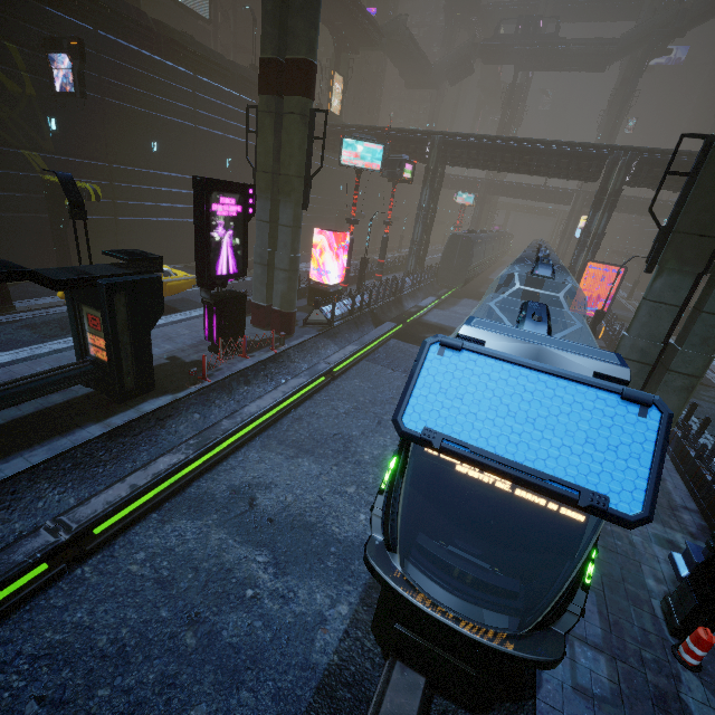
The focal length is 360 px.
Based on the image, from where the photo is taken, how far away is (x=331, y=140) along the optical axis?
110 ft

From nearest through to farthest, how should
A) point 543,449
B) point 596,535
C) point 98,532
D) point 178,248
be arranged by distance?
point 543,449 → point 596,535 → point 98,532 → point 178,248

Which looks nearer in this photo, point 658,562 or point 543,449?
point 543,449

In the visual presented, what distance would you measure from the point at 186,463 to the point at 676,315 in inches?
554

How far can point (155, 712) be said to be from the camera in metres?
5.20

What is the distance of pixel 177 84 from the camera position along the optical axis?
2230 centimetres

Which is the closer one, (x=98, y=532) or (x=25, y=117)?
(x=98, y=532)

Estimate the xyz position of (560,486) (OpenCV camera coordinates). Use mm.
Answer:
(2031, 1292, 3580)

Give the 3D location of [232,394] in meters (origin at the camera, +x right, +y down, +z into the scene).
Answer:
(-4.28, 1.28, 12.27)

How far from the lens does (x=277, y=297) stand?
15.7 metres

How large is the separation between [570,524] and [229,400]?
10.3 metres

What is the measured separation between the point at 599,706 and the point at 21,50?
2811 cm

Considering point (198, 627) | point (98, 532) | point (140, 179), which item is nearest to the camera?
point (198, 627)

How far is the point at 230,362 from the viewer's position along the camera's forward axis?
13.2m

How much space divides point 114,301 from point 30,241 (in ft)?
48.4

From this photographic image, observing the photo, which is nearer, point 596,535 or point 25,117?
point 596,535

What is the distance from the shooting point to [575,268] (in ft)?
93.2

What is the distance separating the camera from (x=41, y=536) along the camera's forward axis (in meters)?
6.57

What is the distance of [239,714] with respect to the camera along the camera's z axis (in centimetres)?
532

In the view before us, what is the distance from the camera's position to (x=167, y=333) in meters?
14.7

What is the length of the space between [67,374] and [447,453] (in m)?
10.2

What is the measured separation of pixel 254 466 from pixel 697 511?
11937 mm

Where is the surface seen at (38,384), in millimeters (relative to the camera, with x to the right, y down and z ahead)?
(-7855, 674, 8805)
